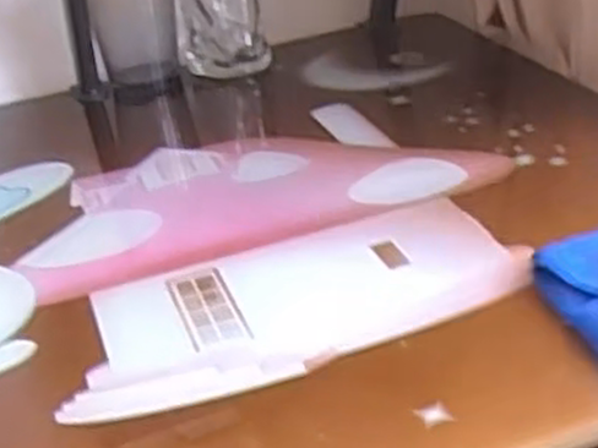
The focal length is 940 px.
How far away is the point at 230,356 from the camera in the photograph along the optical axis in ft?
1.453

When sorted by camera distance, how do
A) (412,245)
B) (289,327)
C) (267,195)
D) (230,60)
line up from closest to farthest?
(289,327) < (412,245) < (267,195) < (230,60)

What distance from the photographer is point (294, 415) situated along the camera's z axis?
0.400 metres

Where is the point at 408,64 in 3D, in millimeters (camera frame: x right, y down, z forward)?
(89, -130, 772)

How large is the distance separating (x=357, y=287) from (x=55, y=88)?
1.372 feet

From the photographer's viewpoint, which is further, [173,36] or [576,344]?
[173,36]

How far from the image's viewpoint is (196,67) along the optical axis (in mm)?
775

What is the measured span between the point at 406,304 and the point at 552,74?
12.53 inches

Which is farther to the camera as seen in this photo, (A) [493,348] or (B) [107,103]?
(B) [107,103]

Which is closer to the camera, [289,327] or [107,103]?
[289,327]

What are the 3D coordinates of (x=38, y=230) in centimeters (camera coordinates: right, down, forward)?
(-15.9, 0.4, 57.5)

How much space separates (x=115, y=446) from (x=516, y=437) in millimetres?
167

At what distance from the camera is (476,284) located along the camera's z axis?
47.3 cm

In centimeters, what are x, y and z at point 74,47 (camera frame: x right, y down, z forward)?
(-17.4, -13.7, 73.3)

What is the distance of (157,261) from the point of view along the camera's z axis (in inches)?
20.86

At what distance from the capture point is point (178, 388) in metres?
0.429

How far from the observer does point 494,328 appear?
0.442 meters

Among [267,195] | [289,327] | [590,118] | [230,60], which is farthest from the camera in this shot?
[230,60]

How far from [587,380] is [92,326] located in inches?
9.46

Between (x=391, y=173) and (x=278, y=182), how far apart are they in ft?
0.232

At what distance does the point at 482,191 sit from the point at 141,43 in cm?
31.6

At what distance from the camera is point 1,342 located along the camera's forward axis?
18.73 inches

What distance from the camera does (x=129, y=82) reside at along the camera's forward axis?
0.764m
